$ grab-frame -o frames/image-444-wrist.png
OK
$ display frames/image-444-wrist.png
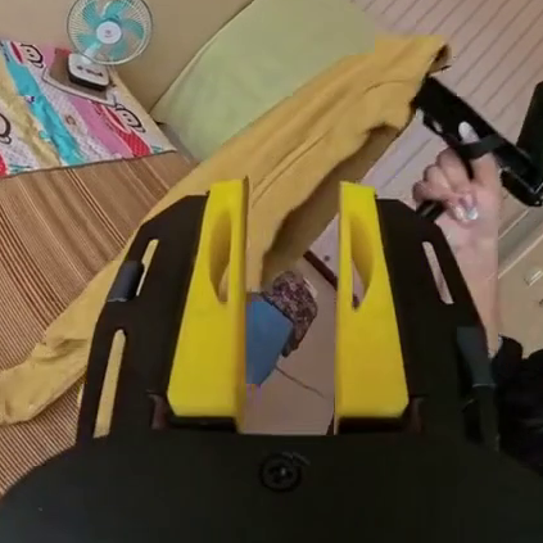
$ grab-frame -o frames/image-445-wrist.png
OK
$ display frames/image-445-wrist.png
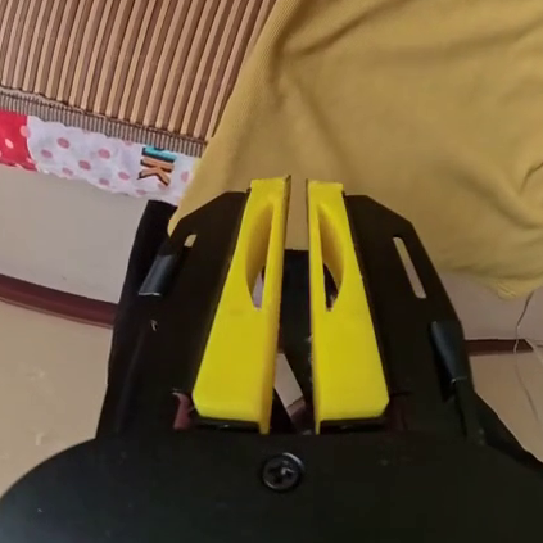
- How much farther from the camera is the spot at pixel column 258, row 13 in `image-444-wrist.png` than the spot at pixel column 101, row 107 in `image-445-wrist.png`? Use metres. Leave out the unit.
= 1.65
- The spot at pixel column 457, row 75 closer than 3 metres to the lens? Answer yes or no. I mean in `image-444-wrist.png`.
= yes
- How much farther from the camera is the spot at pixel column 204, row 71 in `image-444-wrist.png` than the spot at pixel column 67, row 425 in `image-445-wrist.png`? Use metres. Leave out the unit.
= 1.04
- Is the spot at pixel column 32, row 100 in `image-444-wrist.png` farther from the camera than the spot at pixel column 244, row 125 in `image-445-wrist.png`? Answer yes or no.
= yes
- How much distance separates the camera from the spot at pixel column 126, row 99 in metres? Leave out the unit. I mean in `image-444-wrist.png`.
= 1.45
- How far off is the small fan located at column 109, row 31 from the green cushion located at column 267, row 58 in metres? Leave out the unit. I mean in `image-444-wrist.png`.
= 1.12
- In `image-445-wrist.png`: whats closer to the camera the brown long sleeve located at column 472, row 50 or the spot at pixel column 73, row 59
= spot at pixel column 73, row 59
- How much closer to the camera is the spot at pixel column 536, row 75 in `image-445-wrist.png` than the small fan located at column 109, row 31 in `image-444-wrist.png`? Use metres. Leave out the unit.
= 0.86
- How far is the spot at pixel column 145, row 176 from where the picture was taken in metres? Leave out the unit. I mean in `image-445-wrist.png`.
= 0.31
